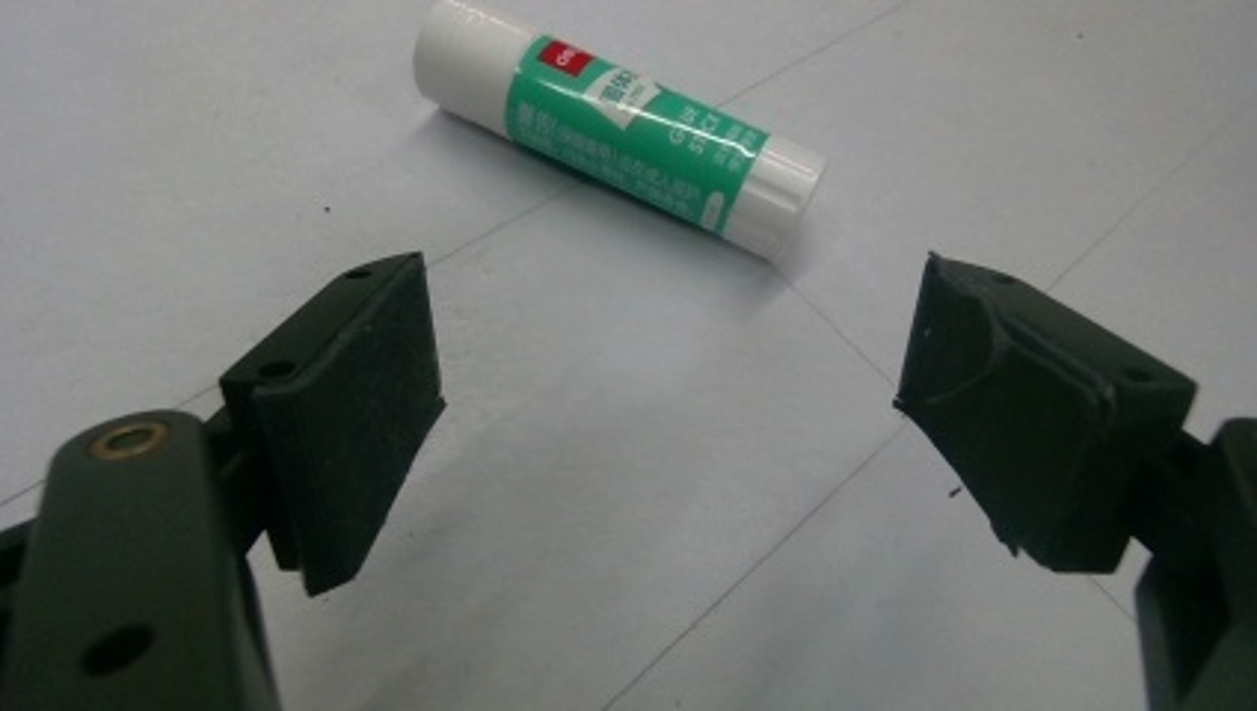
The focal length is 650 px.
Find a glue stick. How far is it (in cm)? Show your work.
Position in the image: (615, 122)
Edge pixels: (420, 36), (802, 212)
Size in pixels = √((802 - 420)² + (212 - 36)²) = 421 px
Real size ≈ 9.4 cm
Distance = focal length × real size / size in pixels = 650 × 9.4 / 421 = 14.5 cm
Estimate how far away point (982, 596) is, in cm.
12.3
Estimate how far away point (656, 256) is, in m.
0.151
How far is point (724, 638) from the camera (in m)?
0.115
